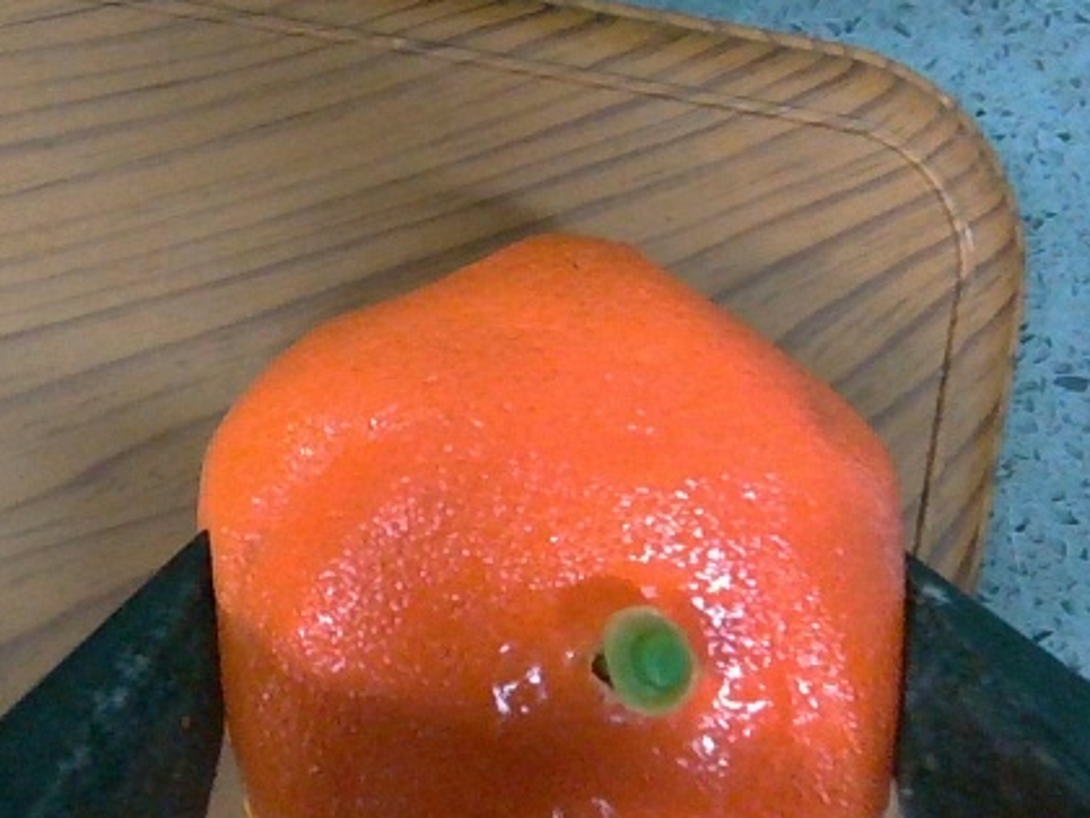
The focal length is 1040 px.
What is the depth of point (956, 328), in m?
0.145
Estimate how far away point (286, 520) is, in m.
0.088
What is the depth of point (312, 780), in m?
0.085
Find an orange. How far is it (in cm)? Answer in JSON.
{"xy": [522, 450], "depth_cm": 8.4}
